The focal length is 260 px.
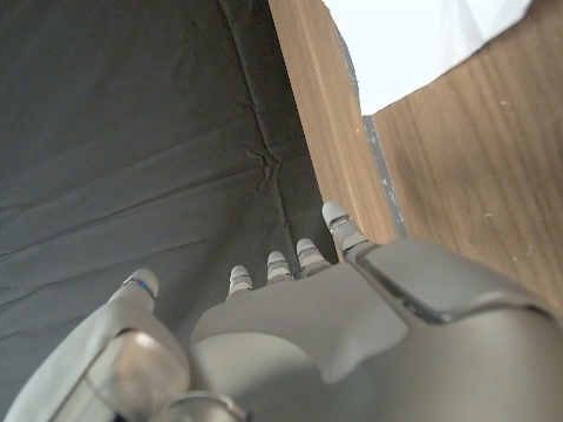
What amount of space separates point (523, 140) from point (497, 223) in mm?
41

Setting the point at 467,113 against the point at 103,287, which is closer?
the point at 467,113

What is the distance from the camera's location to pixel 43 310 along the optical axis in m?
0.472

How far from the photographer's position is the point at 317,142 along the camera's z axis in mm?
441

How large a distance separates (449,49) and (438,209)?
0.293ft

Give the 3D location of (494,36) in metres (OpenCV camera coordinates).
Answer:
(0.090, -0.069, 0.132)

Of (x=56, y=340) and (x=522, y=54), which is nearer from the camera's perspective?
(x=522, y=54)

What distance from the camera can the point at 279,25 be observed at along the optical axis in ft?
1.624

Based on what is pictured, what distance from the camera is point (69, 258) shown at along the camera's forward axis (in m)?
0.489

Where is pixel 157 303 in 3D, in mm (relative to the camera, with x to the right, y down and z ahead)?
(-250, 171, 487)

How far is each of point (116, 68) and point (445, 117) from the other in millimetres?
653

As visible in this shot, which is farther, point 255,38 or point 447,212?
point 255,38

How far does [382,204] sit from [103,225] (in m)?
0.528

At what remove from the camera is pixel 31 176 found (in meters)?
0.510

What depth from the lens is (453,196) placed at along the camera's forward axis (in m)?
0.179

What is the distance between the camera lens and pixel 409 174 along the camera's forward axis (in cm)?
21.6

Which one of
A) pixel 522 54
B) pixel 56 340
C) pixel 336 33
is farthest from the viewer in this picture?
pixel 56 340

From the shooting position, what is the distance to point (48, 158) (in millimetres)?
516

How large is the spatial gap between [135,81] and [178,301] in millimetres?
455

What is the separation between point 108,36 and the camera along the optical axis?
1.834 ft

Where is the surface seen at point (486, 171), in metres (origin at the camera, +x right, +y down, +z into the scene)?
(0.101, -0.018, 0.152)

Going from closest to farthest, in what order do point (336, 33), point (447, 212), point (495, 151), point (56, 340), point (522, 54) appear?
point (522, 54) → point (495, 151) → point (447, 212) → point (336, 33) → point (56, 340)

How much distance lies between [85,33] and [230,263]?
60.6 cm
